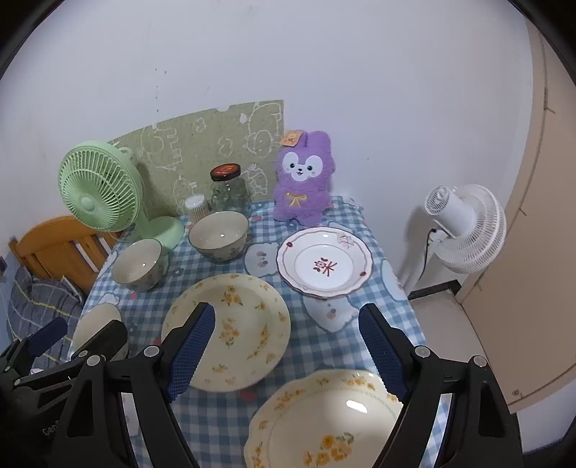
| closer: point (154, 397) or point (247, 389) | Point (154, 397) |
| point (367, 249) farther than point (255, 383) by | 139 mm |
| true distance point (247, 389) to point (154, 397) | 258 mm |
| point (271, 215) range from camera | 554 mm |
